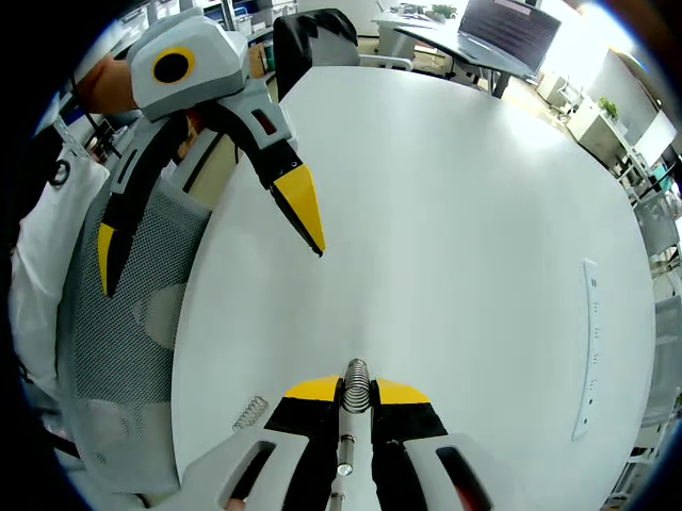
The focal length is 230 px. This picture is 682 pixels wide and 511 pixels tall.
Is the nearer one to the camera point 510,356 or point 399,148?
point 510,356

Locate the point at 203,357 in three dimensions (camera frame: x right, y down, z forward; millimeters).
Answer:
(-161, 94, 194)

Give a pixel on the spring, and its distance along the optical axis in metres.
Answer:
(358, 385), 0.103 metres

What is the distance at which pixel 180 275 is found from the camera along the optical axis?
0.235m

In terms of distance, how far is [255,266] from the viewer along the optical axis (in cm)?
22.5

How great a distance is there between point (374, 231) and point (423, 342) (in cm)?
12.3

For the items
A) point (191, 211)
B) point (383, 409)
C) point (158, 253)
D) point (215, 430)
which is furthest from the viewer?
point (191, 211)

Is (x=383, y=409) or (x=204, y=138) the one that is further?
(x=204, y=138)

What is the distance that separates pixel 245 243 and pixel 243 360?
0.418ft

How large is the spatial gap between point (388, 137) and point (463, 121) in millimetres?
167

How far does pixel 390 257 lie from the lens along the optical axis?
227 millimetres

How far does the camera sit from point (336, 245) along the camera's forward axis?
0.758 feet

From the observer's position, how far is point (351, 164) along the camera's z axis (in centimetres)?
26.6

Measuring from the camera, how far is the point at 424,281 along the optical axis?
0.716 ft

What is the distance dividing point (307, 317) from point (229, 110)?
184mm

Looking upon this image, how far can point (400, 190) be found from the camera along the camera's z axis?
25.3 cm

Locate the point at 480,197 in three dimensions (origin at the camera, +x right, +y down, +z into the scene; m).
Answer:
(0.168, -0.096, 0.251)

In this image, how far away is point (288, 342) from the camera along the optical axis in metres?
0.201
